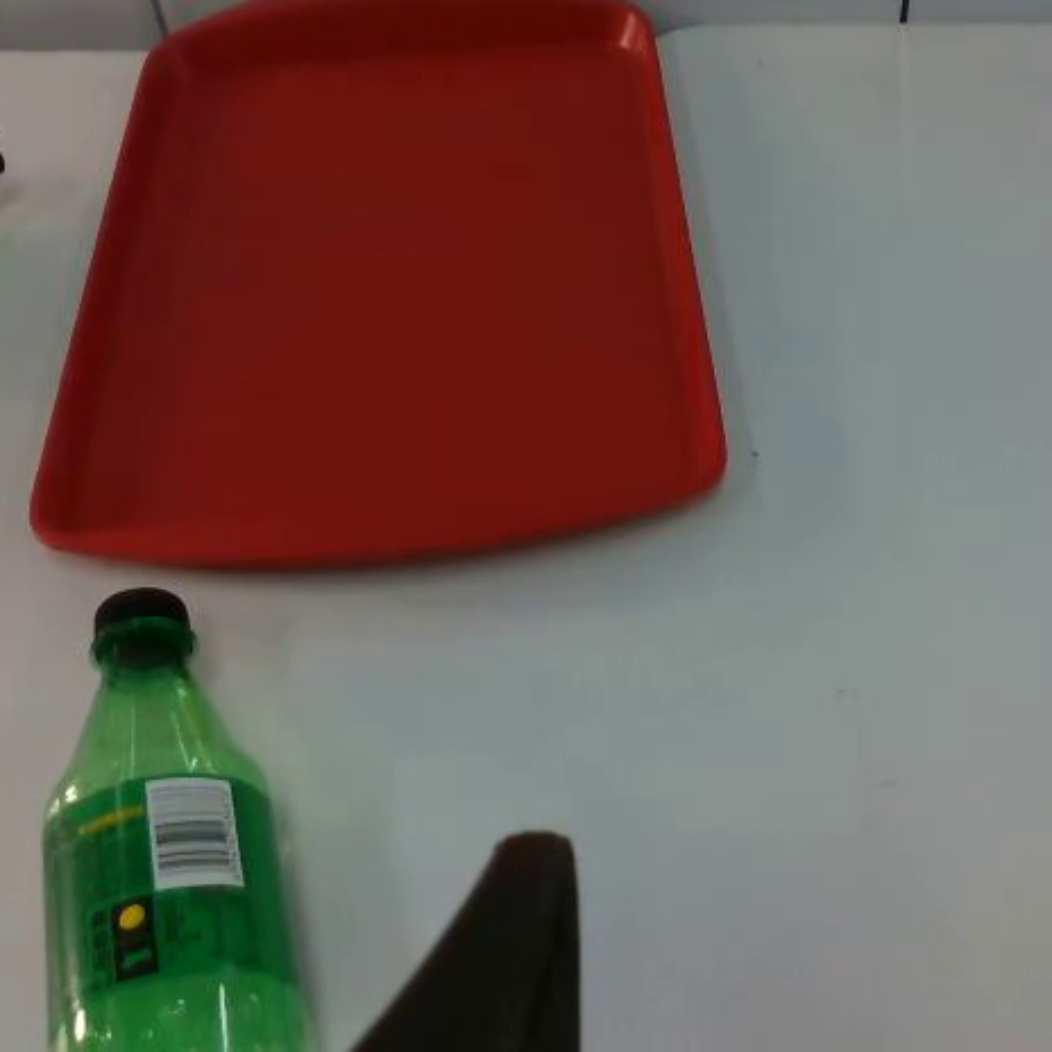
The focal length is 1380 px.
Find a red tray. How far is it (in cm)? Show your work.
Location: (391, 325)
Endpoints: (81, 303), (684, 231)
Apparent size = sqrt((684 - 81)**2 + (303 - 231)**2) = 607 px
Physical size ~ 25.8 cm
Distance from the camera = focal length * physical size / apparent size = 1380 * 25.8 / 607 = 58.7 cm
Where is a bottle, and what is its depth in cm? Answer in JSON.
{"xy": [168, 948], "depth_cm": 35.7}
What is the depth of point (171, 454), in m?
0.542
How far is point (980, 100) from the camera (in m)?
0.681
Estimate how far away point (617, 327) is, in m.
0.580
